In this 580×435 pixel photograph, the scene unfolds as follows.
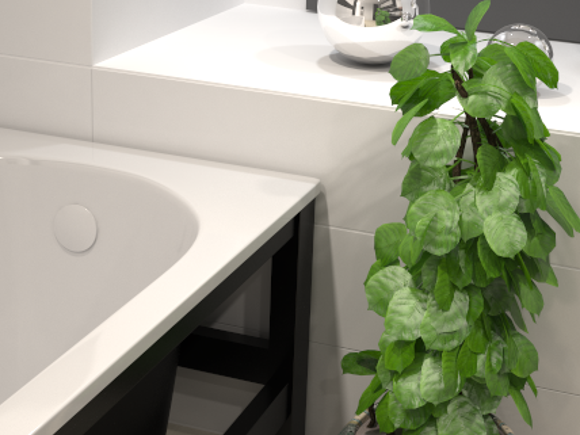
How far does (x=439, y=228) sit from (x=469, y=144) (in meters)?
0.38

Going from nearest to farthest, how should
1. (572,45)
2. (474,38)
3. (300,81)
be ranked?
(474,38) → (300,81) → (572,45)

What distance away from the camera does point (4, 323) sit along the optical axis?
2.72 m

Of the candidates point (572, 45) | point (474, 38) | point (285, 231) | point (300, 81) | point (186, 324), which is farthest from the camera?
point (572, 45)

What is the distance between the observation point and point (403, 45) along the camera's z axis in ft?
8.83

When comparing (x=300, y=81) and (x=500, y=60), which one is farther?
(x=300, y=81)

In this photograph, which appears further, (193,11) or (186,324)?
(193,11)

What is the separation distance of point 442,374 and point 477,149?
0.41m

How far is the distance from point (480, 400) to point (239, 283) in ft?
1.63

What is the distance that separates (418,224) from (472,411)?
386 mm

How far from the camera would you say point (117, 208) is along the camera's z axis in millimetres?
2579

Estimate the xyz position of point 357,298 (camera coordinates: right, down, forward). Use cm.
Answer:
(15, 17, 263)

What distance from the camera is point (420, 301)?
2.19 metres

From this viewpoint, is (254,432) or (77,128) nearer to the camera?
(254,432)

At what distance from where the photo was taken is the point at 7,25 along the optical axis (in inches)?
107

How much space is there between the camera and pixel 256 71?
8.83 feet

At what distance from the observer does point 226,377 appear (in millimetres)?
2821

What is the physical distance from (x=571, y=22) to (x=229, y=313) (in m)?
1.17

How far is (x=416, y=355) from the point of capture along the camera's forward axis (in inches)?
87.0

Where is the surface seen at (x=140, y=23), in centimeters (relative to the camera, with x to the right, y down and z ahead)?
(-36, -46, 286)

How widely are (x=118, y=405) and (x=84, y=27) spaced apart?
0.96m

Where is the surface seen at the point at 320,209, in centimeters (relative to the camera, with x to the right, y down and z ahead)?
(7, -2, 259)

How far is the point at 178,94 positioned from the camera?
2.62 m
